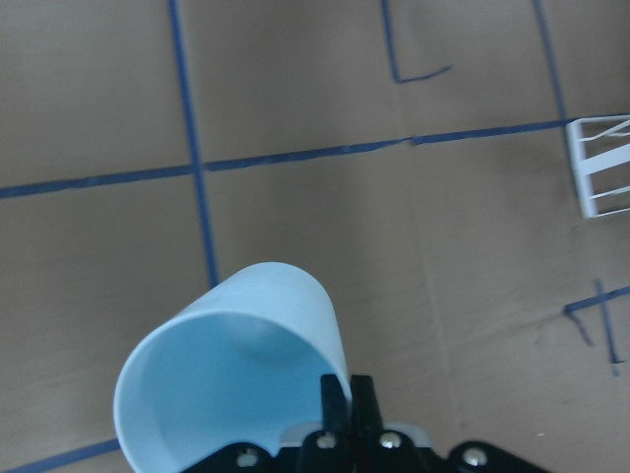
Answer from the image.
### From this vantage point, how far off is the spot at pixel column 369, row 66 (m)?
0.549m.

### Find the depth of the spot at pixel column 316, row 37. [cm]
53.3cm.

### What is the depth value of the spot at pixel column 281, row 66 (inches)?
20.3in.

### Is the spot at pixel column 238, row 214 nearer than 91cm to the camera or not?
Yes.

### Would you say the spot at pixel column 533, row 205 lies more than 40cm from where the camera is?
Yes.

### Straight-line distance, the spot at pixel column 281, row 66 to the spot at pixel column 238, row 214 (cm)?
17.8cm.

